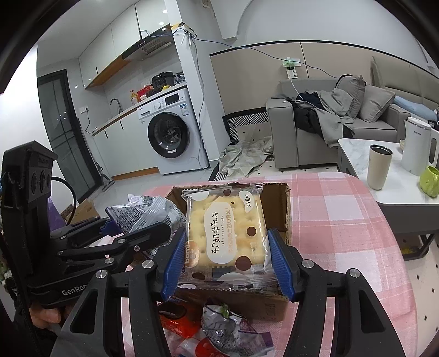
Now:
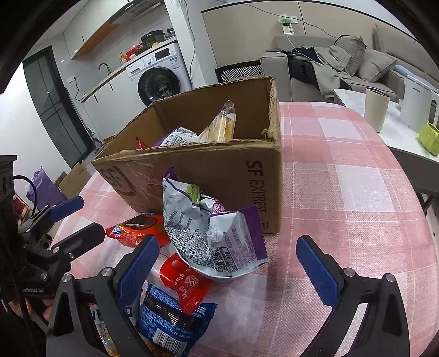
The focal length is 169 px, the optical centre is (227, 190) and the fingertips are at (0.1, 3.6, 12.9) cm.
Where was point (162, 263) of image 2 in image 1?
[196, 345]
